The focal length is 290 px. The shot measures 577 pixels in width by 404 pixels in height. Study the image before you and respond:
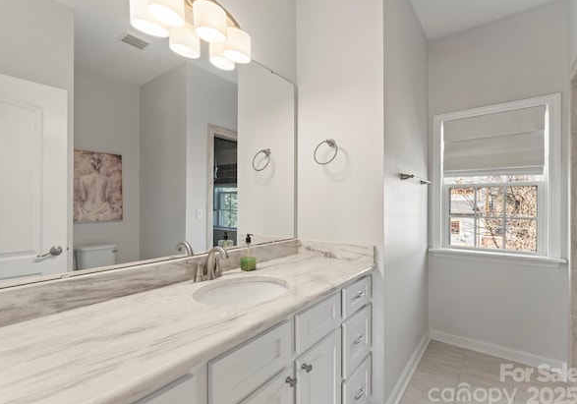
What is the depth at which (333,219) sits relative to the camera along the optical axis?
6.23 ft

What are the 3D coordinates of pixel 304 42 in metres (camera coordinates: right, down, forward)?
(0.12, -1.16, 2.08)

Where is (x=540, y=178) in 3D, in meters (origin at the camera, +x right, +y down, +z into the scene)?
(2.05, -0.19, 2.33)

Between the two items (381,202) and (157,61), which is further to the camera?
(381,202)

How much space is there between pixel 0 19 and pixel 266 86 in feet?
4.22

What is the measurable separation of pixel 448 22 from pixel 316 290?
267 cm

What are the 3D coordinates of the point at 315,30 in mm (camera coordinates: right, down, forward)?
(189, -1217, 2028)

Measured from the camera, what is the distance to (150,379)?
0.59m

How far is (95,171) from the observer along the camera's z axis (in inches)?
40.7

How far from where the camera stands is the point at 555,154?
2.22m

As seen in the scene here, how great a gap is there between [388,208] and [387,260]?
1.05 ft

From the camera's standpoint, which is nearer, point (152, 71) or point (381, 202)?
point (152, 71)

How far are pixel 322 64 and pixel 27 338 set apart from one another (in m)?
2.03

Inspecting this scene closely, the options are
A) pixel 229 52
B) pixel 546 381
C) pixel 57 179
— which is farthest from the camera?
pixel 546 381

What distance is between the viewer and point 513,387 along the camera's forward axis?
2.03m

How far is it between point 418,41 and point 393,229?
5.71ft

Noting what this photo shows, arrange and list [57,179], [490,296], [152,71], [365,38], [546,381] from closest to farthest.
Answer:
[57,179], [152,71], [365,38], [546,381], [490,296]

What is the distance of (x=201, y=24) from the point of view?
1.29 meters

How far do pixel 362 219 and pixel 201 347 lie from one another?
1.29 m

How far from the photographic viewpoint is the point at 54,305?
3.02 feet

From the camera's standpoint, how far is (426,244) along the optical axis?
8.83 feet

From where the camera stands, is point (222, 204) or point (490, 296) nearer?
point (222, 204)

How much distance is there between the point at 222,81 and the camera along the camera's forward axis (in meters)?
1.56
